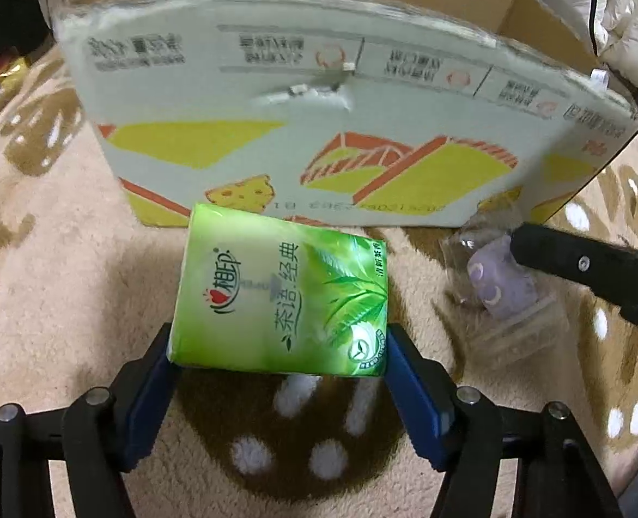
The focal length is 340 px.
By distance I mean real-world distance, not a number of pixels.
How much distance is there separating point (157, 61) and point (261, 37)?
2.8 cm

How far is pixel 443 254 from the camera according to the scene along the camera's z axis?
0.576ft

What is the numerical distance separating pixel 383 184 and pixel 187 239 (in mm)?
79

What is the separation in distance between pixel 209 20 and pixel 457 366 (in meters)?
0.17

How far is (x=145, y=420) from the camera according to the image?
0.234 ft

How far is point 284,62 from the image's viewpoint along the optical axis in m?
0.07

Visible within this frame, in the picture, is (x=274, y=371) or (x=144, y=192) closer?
(x=274, y=371)

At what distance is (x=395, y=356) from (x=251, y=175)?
8.1cm

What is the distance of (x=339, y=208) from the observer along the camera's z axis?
14.7 cm

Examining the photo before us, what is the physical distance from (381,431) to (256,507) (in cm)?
6.3

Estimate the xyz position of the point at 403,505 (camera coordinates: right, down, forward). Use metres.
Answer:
(0.042, 0.111, 0.119)

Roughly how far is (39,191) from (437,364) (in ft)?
0.75

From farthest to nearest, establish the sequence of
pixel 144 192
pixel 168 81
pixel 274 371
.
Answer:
pixel 144 192 > pixel 274 371 > pixel 168 81

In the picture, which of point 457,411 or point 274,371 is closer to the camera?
point 457,411

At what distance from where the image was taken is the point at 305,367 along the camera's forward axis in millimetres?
101

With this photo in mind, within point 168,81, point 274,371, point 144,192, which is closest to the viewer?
point 168,81

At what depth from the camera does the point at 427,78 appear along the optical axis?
83 mm

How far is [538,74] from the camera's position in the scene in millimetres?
78

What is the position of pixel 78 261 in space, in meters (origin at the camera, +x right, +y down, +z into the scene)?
(-0.118, 0.003, 0.135)

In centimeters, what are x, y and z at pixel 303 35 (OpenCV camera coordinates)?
(-0.2, -5.3, 6.8)

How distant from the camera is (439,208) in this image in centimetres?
15.5

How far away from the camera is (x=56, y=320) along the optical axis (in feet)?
0.40
